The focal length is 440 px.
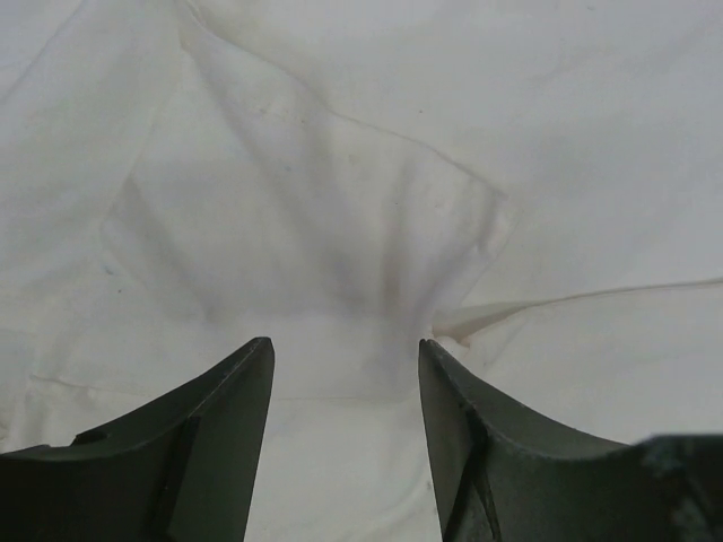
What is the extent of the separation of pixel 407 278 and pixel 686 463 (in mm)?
184

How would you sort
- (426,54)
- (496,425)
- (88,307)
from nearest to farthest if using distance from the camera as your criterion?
1. (496,425)
2. (426,54)
3. (88,307)

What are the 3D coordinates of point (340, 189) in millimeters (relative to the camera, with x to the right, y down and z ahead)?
(-13, -40, 205)

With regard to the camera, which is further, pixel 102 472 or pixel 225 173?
pixel 225 173

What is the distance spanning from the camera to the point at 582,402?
235 mm

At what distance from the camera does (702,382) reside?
233mm

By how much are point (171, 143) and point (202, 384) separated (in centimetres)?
14.0

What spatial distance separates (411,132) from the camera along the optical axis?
0.654ft

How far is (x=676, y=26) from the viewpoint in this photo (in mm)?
189

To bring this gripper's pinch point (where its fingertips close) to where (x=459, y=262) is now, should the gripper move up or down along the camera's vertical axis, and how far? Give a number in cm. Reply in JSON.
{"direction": "up", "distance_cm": 3.0}

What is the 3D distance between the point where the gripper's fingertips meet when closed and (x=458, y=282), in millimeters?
89

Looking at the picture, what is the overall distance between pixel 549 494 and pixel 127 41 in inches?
8.88

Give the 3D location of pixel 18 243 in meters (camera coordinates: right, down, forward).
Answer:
(-0.169, -0.015, 0.210)

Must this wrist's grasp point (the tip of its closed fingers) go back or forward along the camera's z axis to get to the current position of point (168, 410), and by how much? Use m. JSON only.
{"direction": "back", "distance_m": 0.063}

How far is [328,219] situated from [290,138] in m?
0.04

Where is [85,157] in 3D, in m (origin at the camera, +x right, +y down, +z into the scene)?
(-0.130, -0.054, 0.200)

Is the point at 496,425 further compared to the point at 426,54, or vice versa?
the point at 426,54

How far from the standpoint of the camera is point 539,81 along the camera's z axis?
19.4 cm

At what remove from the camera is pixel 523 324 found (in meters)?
0.22

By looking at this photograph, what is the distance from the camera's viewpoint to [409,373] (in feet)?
0.75

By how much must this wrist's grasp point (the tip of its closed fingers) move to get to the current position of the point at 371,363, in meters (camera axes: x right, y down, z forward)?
(0.009, 0.021, 0.079)

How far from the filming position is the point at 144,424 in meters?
0.08

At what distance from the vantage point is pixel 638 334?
0.23 metres

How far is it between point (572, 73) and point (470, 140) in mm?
53

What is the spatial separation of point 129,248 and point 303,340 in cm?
9.5

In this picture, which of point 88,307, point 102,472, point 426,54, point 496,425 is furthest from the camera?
point 88,307

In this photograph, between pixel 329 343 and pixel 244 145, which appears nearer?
pixel 244 145
